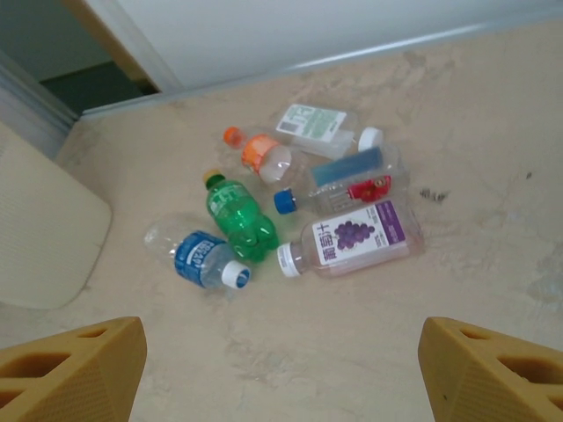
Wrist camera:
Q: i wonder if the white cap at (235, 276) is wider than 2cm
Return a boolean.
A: true
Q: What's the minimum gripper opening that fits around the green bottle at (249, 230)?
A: approximately 5.7cm
